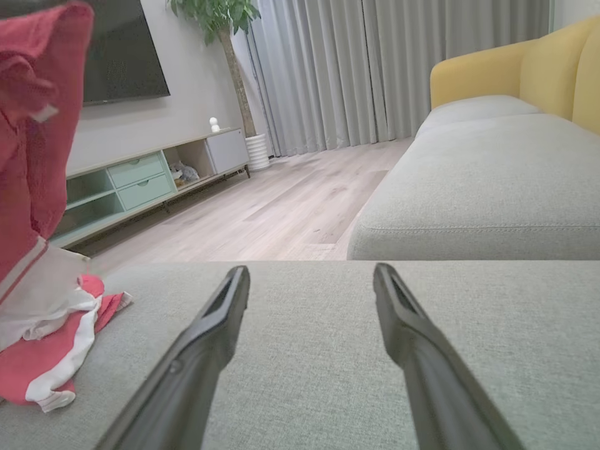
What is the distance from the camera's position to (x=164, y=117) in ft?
8.757

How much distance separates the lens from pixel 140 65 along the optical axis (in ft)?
7.894

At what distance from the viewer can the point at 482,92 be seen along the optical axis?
2.275 m

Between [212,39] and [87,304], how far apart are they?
3.399 meters

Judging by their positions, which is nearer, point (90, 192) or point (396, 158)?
point (90, 192)

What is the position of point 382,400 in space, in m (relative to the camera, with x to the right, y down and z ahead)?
(0.053, 0.113, 0.187)

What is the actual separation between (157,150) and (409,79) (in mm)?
2454

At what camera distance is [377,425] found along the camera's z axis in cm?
17.3

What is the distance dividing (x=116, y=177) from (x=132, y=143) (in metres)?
0.571

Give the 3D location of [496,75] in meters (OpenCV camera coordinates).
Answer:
(1.381, -1.048, 2.182)

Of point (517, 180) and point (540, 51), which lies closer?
point (517, 180)

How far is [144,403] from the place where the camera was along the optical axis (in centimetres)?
6.1

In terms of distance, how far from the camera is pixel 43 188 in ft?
1.017

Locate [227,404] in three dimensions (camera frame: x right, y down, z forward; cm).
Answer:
(-5.3, 12.9, 21.3)

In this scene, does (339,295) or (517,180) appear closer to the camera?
(339,295)

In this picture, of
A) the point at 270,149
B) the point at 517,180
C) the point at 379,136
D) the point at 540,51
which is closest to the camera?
the point at 517,180

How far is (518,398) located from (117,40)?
9.421ft

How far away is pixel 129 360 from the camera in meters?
0.285

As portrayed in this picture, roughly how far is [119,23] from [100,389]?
277.0 cm

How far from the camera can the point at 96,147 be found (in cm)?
217.6

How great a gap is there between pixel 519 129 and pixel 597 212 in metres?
0.609

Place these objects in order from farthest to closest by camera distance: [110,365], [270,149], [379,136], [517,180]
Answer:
[270,149], [379,136], [517,180], [110,365]

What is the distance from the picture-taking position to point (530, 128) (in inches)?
35.91
